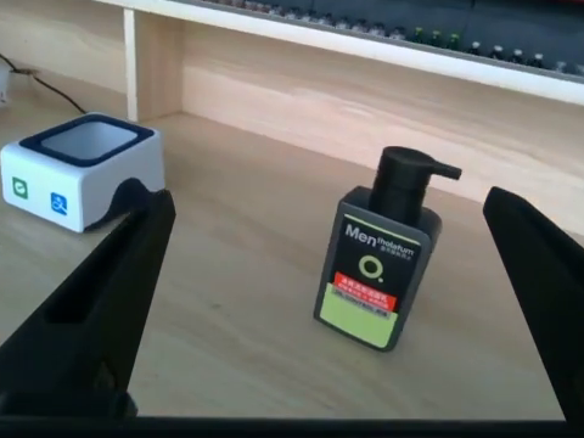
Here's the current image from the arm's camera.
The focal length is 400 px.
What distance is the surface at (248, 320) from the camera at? about 299 mm
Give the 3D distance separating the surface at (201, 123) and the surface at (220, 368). about 486 mm
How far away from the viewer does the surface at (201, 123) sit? about 662 mm
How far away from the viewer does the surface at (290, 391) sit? about 253 mm
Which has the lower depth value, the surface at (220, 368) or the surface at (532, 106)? the surface at (220, 368)
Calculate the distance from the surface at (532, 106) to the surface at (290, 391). about 435 mm
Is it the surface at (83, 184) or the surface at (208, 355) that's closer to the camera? the surface at (208, 355)
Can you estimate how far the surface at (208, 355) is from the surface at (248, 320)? about 43 mm
